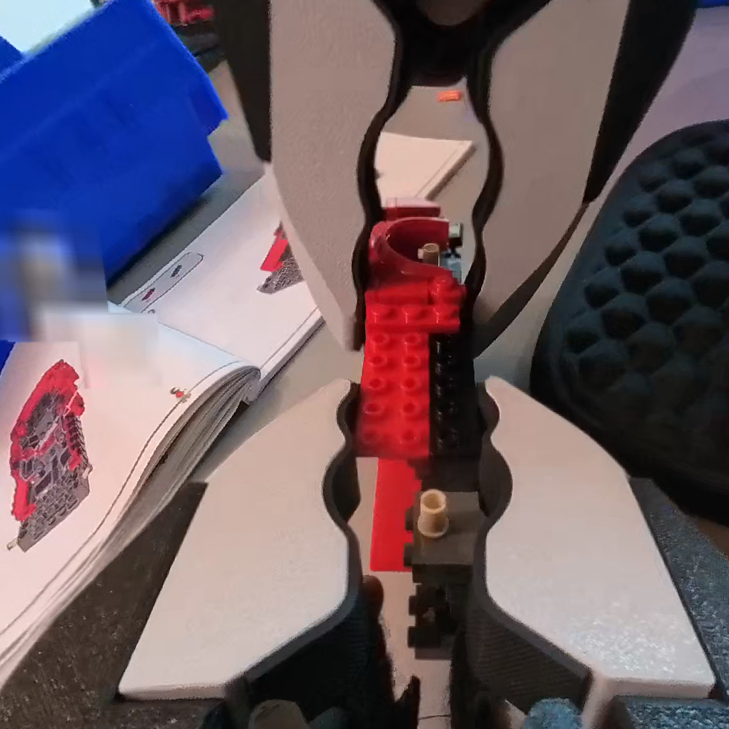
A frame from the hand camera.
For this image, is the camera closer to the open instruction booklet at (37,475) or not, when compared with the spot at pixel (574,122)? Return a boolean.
False
